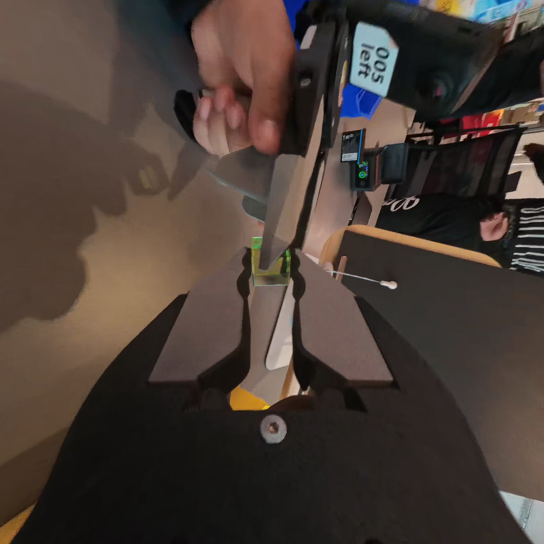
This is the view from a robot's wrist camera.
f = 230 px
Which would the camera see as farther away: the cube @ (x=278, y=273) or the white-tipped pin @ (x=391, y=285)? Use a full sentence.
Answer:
Depth comparison of the cube @ (x=278, y=273) and the white-tipped pin @ (x=391, y=285): the farther is the white-tipped pin.
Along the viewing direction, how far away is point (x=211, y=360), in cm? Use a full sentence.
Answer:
Measured from the camera, point (x=211, y=360) is 6.8 centimeters away.
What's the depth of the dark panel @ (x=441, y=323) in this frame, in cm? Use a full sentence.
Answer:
The distance from the camera to the dark panel @ (x=441, y=323) is 30.0 centimeters.
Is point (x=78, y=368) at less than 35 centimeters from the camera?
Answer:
yes
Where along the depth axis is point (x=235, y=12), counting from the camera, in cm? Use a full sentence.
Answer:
The estimated depth of point (x=235, y=12) from the camera is 13.7 centimeters.
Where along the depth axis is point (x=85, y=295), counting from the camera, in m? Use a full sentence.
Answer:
Along the camera's viewing axis, point (x=85, y=295) is 0.188 meters out.
